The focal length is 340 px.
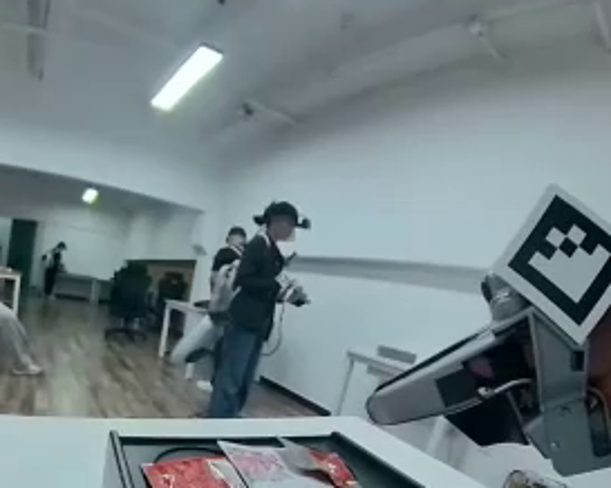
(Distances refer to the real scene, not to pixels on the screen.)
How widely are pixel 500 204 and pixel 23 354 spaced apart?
3630 millimetres

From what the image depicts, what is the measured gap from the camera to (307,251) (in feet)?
11.252

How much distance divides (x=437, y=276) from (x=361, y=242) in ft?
2.409

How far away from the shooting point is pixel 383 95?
10.580 ft

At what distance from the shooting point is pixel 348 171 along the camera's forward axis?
3.314 m

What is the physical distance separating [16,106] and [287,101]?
9.868 feet

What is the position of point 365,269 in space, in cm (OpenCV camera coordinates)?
(50.4, 20.4, 295.8)

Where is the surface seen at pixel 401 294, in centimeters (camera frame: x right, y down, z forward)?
(73.7, 35.7, 266.3)

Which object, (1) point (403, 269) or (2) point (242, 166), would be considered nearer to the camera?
(1) point (403, 269)

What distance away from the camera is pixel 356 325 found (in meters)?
2.858

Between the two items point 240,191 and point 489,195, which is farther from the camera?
point 240,191

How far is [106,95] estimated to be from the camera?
3.752 m

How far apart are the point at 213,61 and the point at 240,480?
311.7 cm

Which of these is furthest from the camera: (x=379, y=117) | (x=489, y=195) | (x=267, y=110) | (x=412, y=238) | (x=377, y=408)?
(x=267, y=110)

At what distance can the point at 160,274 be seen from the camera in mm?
4871

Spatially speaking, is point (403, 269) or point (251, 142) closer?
point (403, 269)

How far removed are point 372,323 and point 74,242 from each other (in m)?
4.313

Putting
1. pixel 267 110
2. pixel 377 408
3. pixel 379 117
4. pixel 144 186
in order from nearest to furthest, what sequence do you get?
1. pixel 377 408
2. pixel 379 117
3. pixel 267 110
4. pixel 144 186

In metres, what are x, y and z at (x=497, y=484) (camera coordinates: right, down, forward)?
(1.307, 1.341, 1.740)

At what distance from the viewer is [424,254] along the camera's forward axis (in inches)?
102.79

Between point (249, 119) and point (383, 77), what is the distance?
5.213ft

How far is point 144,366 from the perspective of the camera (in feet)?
9.852

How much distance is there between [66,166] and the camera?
3.489 meters
